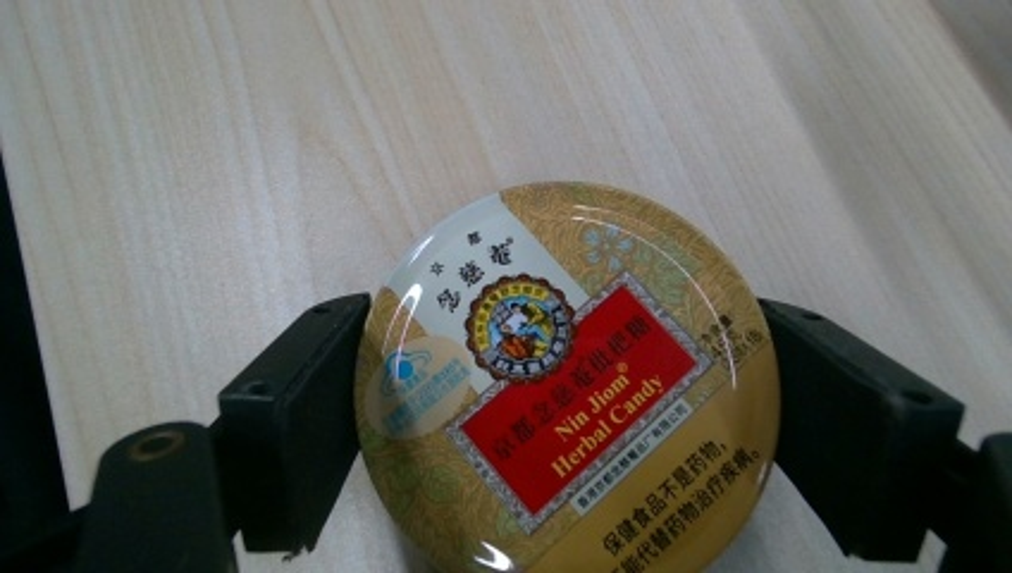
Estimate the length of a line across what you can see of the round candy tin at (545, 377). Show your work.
Real size ≈ 5.9 cm
Edges: (359, 377), (776, 377)
Size in pixels = 776 - 359 = 417 px
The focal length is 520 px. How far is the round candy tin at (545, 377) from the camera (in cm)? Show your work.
Depth = focal length * real size / size in pixels = 520 * 5.9 / 417 = 7.4 cm
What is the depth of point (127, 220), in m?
0.12
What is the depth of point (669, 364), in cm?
7.4
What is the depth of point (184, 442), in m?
0.06
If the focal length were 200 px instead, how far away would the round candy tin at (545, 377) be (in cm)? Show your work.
Depth = focal length * real size / size in pixels = 200 * 5.9 / 417 = 2.8 cm
